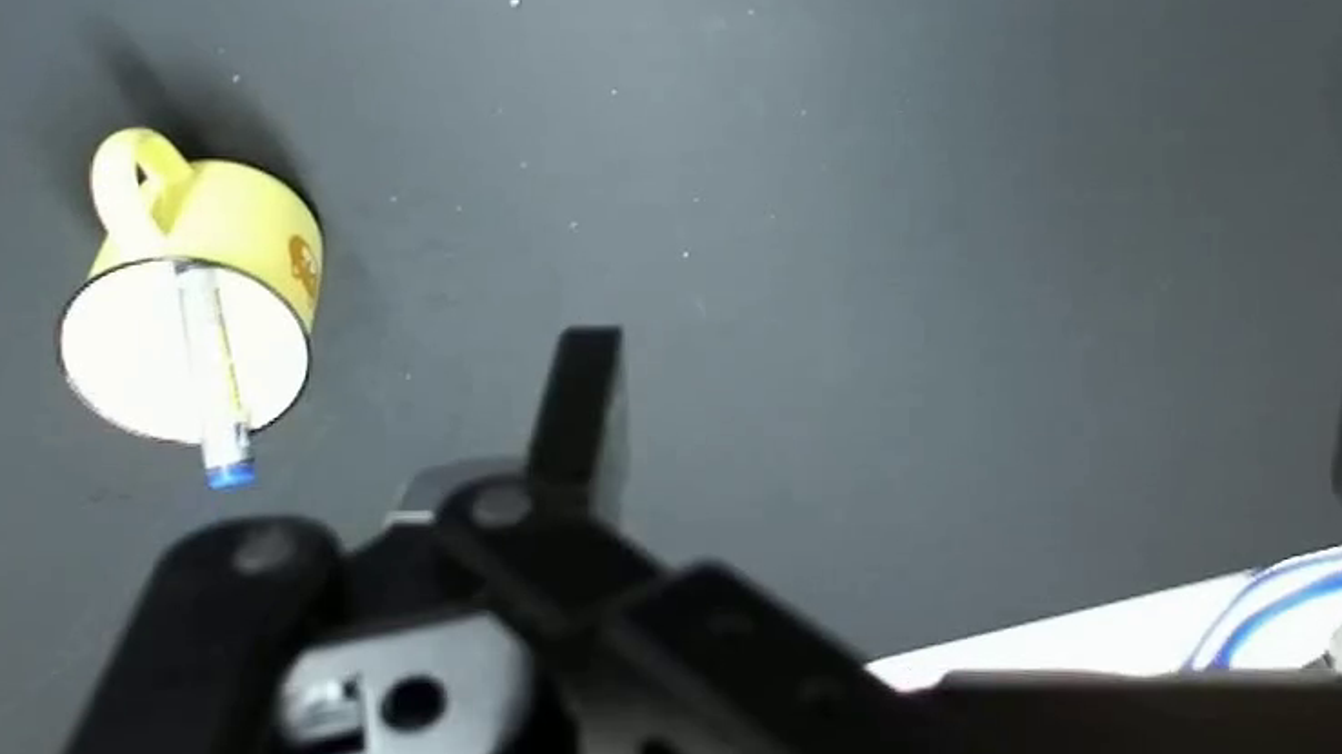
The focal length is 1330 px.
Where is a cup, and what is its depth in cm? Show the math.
Position in the image: (246, 228)
Opposite edges: (166, 440), (221, 158)
Apparent size = √((221 − 166)² + (440 − 158)²) = 287 px
Real size ≈ 12.0 cm
Depth = focal length × real size / apparent size = 1330 × 12.0 / 287 = 55.6 cm
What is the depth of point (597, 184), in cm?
62.0
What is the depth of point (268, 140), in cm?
58.2
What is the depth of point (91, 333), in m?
0.523
